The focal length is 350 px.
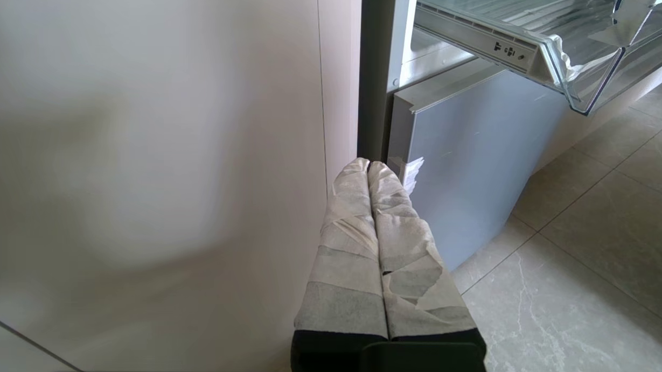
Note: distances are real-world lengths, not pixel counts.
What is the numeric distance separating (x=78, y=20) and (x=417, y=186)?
0.512 m

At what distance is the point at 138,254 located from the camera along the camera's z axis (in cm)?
46.4

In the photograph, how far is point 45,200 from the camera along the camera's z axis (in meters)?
0.355

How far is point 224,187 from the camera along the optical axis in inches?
18.85

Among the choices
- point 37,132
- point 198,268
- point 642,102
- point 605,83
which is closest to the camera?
point 37,132

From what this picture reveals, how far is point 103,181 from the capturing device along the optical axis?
377 mm

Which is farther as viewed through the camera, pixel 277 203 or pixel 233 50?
pixel 277 203

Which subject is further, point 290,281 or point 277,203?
point 290,281

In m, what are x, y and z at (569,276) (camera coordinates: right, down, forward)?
(0.774, 0.295, 1.147)

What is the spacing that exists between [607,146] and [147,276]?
1815 mm

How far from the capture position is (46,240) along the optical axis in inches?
14.98

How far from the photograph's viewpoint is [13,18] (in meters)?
0.264

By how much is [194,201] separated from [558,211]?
133.4cm

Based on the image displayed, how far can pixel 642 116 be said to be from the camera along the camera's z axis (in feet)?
5.464

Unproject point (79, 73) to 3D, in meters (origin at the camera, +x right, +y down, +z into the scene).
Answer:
(-0.215, -0.096, 0.306)

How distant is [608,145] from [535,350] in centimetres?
105.0

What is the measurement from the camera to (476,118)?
0.620 metres

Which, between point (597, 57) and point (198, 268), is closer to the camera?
point (597, 57)

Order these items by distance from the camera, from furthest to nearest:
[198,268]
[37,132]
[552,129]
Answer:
[552,129], [198,268], [37,132]

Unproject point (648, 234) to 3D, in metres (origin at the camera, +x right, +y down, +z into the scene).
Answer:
(1.119, 0.174, 1.247)

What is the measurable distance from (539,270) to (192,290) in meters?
1.091

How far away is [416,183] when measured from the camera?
0.621 m

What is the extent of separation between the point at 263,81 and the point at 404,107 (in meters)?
0.214
